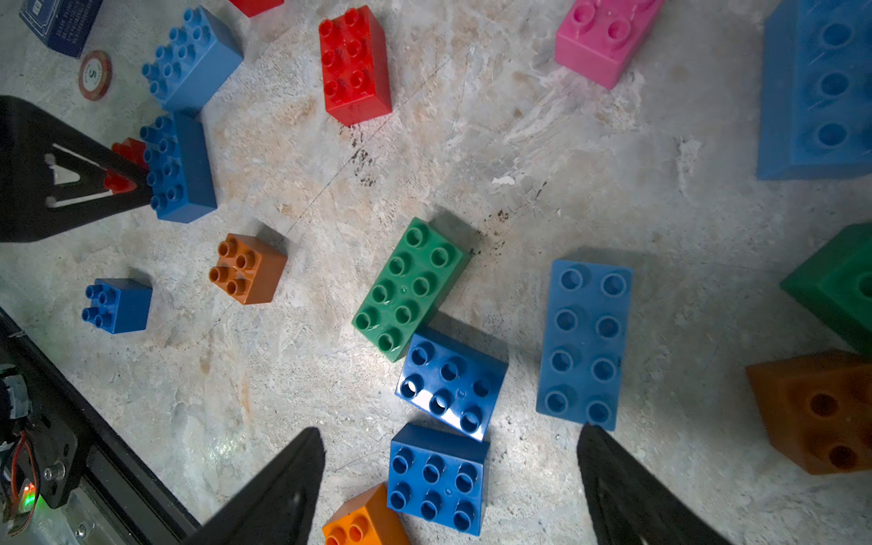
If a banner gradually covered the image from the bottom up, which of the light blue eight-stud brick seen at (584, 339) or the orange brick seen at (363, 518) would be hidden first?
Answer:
the orange brick
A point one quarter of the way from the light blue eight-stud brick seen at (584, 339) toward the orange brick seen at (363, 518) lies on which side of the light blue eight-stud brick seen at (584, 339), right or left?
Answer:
left
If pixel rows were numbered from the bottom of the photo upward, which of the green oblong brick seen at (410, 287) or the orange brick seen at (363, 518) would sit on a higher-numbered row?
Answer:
the green oblong brick
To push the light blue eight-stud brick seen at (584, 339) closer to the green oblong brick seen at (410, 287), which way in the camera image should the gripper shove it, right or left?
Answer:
left
